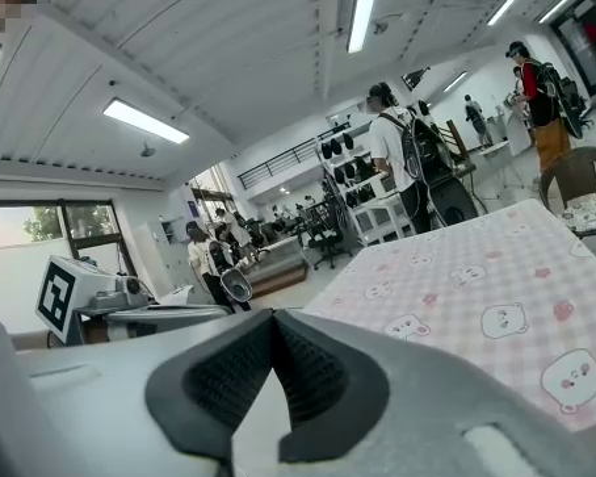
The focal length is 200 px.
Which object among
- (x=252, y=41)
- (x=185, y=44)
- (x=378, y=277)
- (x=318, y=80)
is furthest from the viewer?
(x=318, y=80)

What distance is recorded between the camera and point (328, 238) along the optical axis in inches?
116.01

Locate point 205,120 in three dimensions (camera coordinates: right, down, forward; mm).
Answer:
(-1284, -1651, 2287)

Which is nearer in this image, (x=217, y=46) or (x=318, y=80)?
(x=217, y=46)

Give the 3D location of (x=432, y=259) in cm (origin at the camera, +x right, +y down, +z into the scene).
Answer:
(39.5, 6.9, 53.7)

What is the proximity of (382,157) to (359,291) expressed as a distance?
1.062 metres

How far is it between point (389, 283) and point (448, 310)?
21.4 cm

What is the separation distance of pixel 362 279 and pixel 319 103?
132.04 inches

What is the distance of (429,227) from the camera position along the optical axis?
52.16 inches

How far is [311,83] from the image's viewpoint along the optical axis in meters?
2.549

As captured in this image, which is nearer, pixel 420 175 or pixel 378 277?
pixel 378 277

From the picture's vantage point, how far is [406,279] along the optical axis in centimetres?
52.4

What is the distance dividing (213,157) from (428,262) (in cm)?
357.3

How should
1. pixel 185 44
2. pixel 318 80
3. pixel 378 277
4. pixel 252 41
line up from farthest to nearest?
pixel 318 80 > pixel 252 41 > pixel 185 44 > pixel 378 277

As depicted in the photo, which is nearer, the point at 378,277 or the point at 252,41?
the point at 378,277

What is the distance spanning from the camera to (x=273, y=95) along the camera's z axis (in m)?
2.512

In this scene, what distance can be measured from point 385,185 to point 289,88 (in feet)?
6.919

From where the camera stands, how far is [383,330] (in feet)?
1.279

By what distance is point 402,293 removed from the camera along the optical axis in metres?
0.474

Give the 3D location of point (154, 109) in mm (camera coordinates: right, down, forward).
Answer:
(-1571, -1396, 1560)

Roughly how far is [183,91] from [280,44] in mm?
1233

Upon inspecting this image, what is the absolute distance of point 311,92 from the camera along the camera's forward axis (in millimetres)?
2825

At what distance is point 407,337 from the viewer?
1.118ft
